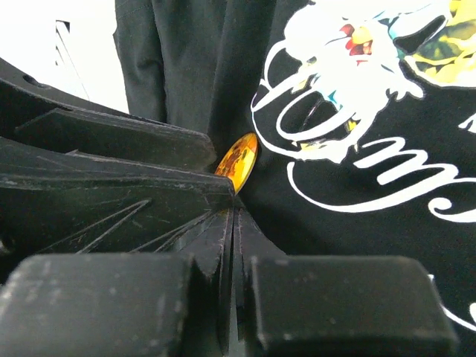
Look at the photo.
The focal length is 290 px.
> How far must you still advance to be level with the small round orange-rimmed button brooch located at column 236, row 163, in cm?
1.5 cm
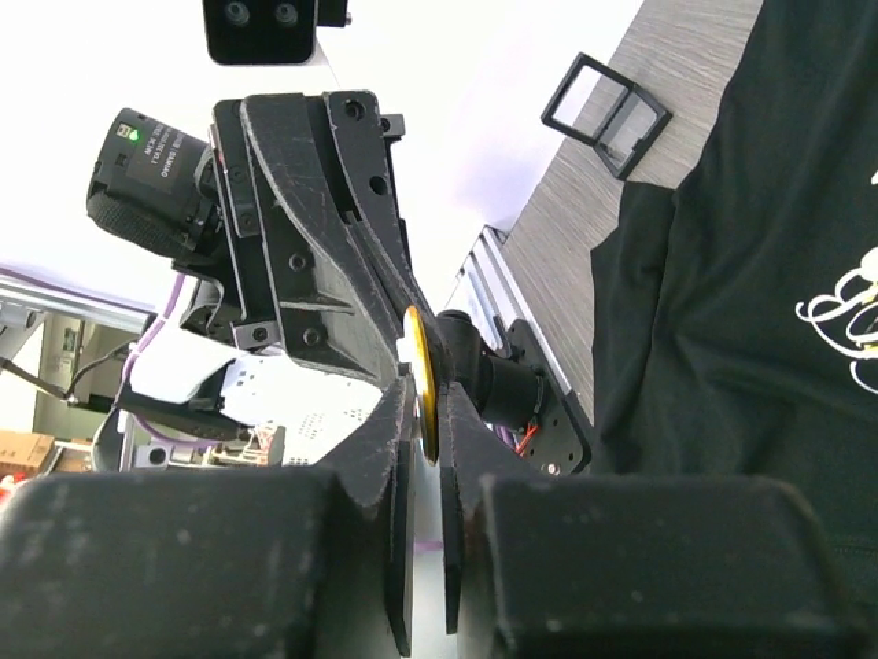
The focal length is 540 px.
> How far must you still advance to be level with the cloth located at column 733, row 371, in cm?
10.6 cm
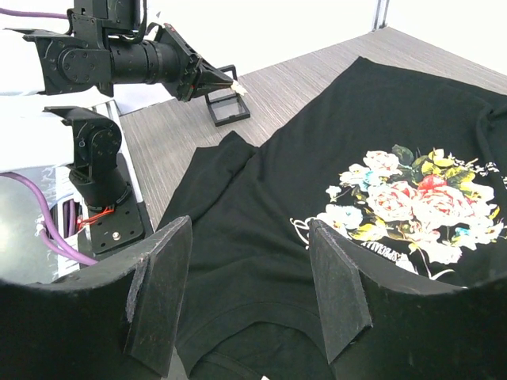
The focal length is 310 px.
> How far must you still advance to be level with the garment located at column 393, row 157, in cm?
25.7 cm
